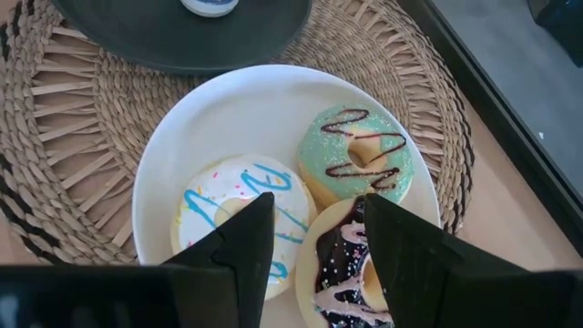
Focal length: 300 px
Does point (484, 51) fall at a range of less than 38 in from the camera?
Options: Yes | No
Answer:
No
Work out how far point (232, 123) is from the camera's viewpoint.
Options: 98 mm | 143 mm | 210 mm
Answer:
210 mm
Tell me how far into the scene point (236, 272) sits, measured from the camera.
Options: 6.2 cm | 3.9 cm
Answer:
6.2 cm
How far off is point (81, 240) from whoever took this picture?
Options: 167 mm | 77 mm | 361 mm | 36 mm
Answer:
167 mm
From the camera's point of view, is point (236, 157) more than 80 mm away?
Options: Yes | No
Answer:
Yes
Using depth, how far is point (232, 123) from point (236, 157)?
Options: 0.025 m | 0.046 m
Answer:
0.046 m
